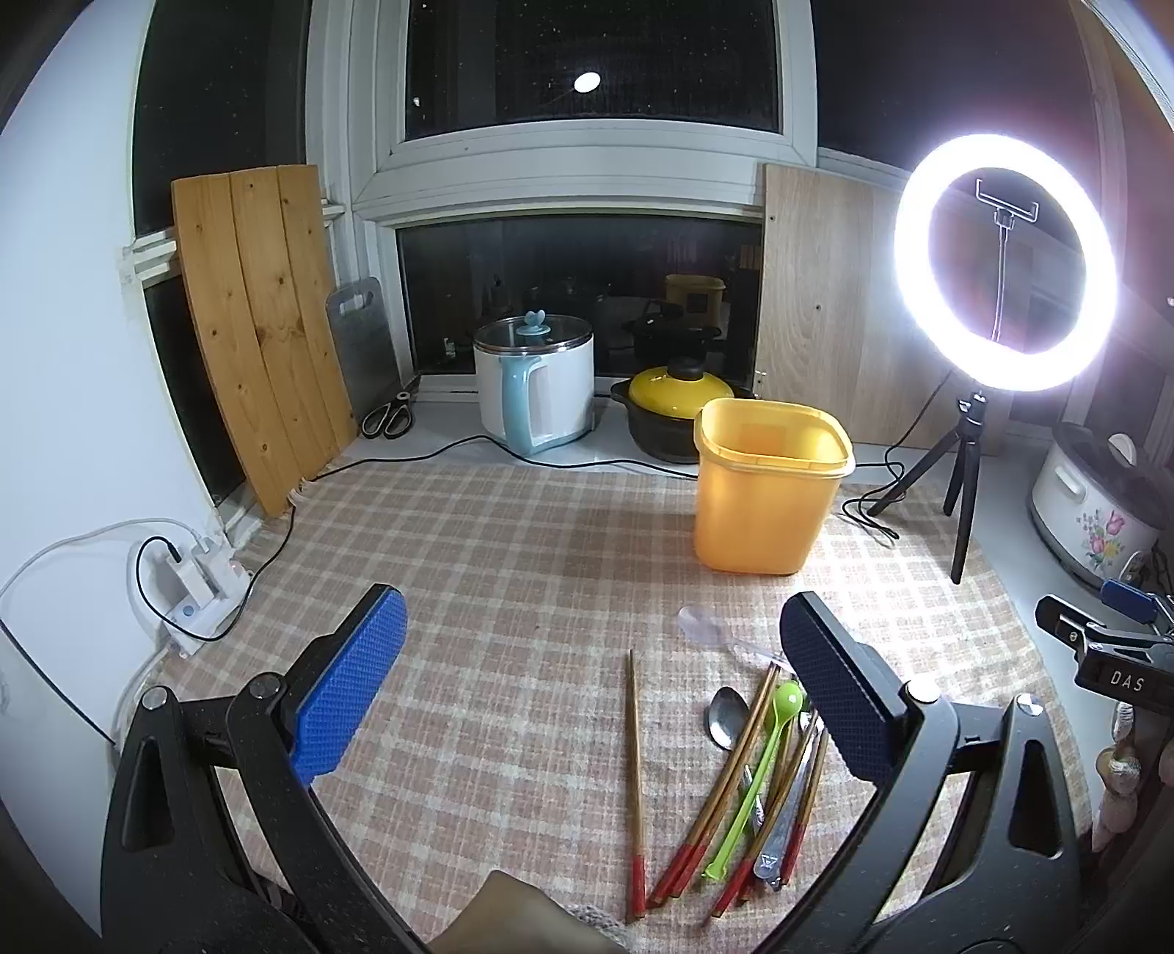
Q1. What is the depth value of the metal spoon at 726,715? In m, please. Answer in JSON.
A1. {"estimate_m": 0.292}

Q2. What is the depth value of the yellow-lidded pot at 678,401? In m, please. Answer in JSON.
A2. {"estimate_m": 0.547}

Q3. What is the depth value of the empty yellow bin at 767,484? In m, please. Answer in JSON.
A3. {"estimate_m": 0.348}

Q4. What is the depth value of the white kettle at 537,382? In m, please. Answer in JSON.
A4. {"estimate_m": 0.554}

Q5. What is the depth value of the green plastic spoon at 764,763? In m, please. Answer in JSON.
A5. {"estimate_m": 0.250}

